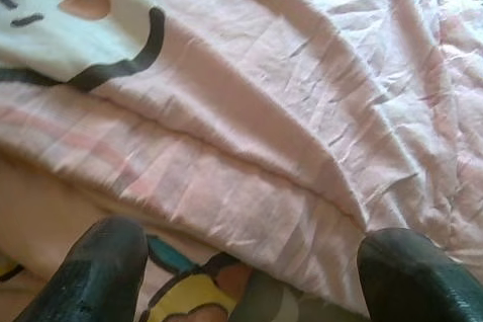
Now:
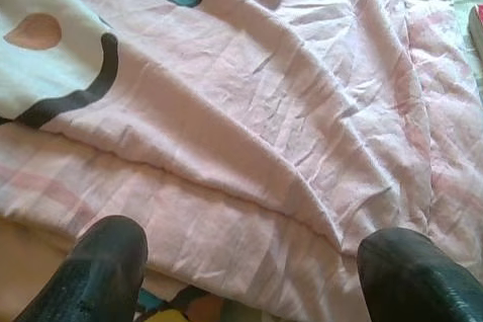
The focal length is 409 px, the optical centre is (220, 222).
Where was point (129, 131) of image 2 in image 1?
[173, 101]
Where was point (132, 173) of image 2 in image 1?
[174, 141]
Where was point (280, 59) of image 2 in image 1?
[316, 45]
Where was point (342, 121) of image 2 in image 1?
[373, 107]
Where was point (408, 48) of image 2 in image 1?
[440, 43]
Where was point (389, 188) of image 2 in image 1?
[415, 174]
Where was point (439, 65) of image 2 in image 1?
[469, 60]
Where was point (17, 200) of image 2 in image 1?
[67, 157]
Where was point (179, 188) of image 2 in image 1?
[217, 159]
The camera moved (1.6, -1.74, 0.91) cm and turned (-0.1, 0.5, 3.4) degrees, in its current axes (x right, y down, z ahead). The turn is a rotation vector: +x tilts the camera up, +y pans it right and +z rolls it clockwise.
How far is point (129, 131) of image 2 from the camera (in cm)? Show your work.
Match in image 1: (173, 101)
Lens distortion: small
With the camera's turn undone = (173, 101) rotated by (0.1, -0.5, -3.4) degrees = (162, 103)
Shift in x = 162 - 129 = 33 px
Pixels from centre = 162 - 220 = -58 px
Depth = (focal length * move right - pixels from centre * move ahead) / shift = (409 * 1.6 - (-58) * 0.91) / 33 = (654.4 - (-52.78)) / 33 = 707.18 / 33 = 21.4 cm
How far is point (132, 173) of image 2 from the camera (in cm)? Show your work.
Match in image 1: (174, 141)
Lens distortion: small
With the camera's turn undone = (174, 141) rotated by (0.1, -0.5, -3.4) degrees = (166, 143)
Shift in x = 166 - 132 = 34 px
Pixels from centre = 166 - 220 = -54 px
Depth = (focal length * move right - pixels from centre * move ahead) / shift = (409 * 1.6 - (-54) * 0.91) / 34 = (654.4 - (-49.14)) / 34 = 703.54 / 34 = 20.7 cm
